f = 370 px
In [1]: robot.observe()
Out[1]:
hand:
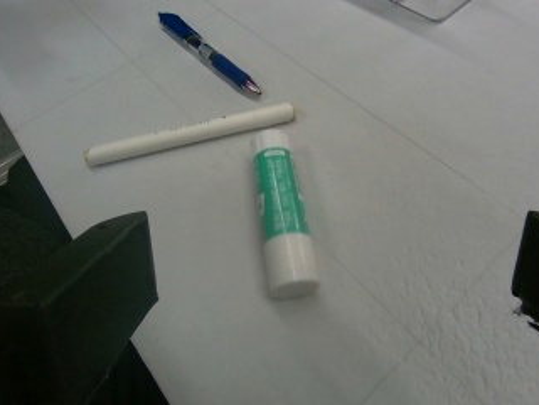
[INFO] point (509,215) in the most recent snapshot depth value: 19.5 cm
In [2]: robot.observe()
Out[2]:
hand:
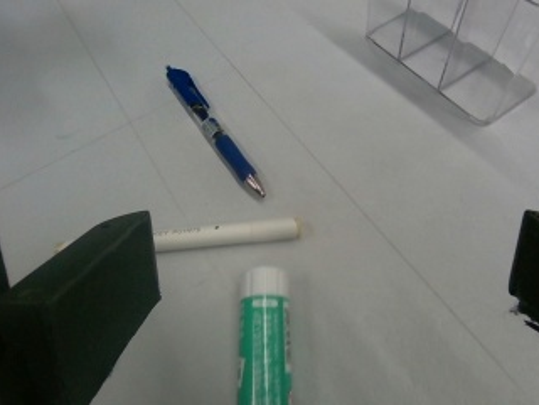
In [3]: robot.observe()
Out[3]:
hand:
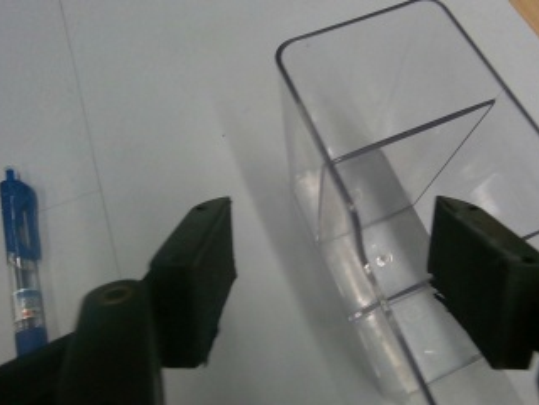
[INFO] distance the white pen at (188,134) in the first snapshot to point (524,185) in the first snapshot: 21.3 cm
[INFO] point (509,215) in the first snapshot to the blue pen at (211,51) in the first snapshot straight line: 24.0 cm
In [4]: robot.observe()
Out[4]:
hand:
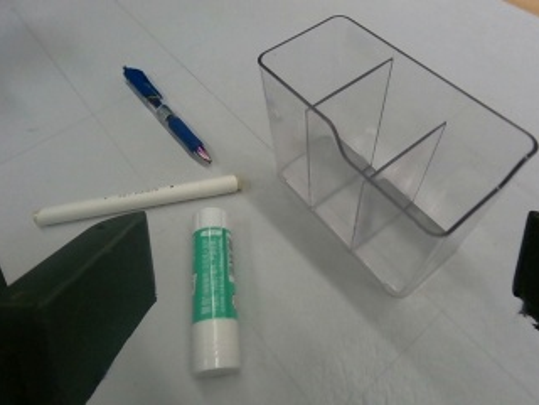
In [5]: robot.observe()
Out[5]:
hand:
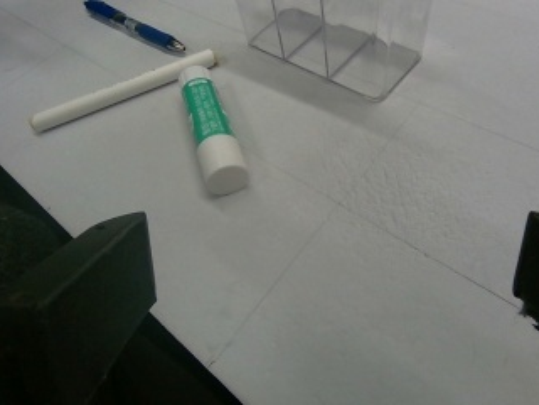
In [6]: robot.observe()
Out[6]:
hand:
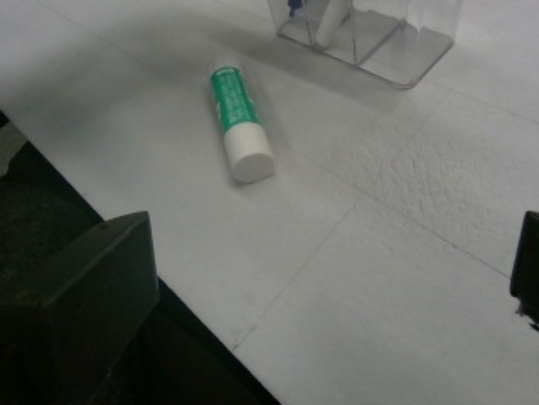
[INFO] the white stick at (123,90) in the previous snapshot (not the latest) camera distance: 28.3 cm
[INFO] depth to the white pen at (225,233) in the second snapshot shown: 21.5 cm
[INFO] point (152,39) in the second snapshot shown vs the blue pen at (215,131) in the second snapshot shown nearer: The blue pen at (215,131) in the second snapshot shown
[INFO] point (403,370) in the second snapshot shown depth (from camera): 17.5 cm
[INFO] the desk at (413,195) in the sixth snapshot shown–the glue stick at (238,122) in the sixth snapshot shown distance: 10.9 cm
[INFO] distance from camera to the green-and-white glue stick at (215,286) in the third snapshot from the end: 21.1 cm
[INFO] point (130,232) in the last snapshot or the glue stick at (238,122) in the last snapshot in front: Point (130,232) in the last snapshot
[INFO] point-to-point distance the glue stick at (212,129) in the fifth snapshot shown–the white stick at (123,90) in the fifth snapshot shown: 10.6 cm
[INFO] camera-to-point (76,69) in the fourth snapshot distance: 36.6 cm
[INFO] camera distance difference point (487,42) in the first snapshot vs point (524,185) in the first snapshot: 6.1 cm
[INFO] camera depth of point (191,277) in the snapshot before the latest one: 20.4 cm
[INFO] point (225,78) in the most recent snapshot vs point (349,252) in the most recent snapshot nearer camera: Point (349,252) in the most recent snapshot
